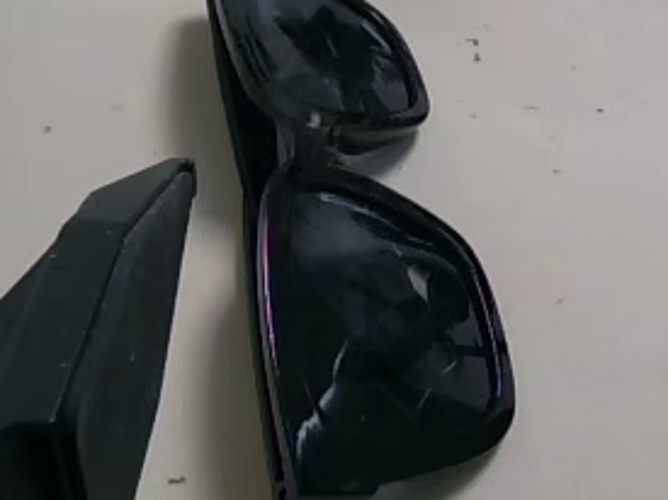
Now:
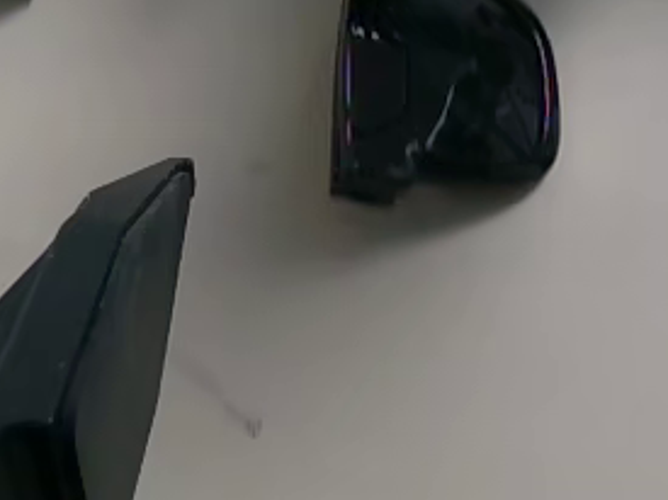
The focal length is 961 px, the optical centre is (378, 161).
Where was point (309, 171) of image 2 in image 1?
[238, 473]
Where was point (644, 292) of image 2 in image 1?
out of view
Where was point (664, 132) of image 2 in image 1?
[615, 346]
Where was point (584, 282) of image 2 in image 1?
out of view
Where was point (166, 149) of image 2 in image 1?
hidden
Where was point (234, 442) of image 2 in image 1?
out of view
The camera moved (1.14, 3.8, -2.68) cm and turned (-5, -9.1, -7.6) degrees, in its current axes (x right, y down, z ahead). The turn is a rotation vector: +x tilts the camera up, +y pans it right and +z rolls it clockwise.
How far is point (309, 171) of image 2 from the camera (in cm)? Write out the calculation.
In image 1: (238, 473)
Lens distortion: small
Without the rotation = (238, 473) rotated by (5, 9.1, 7.6) degrees = (360, 369)
Disparity in y = 369 - 171 = 198 px
Pixels from centre = 369 - 161 = 208 px
Depth = (focal length * move down - pixels from centre * move ahead) / disparity = (961 * 3.8 - 208 * (-2.68)) / 198 = (3651.8 - (-557.44)) / 198 = 4209.24 / 198 = 21.3 cm
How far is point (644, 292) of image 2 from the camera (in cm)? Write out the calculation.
In image 1: out of view, so can't triangulate
Depth ≈ 20.2 cm
